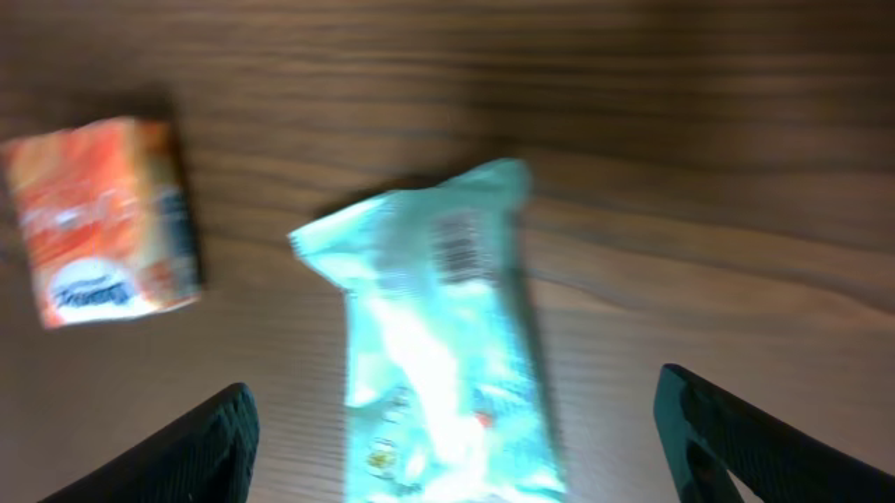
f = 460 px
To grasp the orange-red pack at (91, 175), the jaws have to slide left.
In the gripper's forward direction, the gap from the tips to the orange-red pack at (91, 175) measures 8 cm.
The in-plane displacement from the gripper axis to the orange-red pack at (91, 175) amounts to 13 cm left and 3 cm up.
